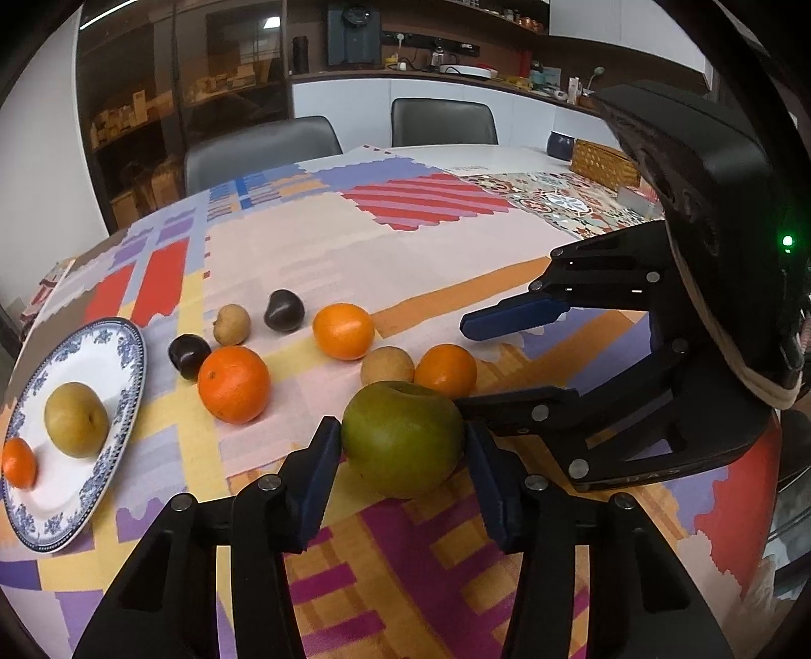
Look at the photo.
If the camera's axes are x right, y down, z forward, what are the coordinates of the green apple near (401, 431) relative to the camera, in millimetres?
[0, 29, 102]

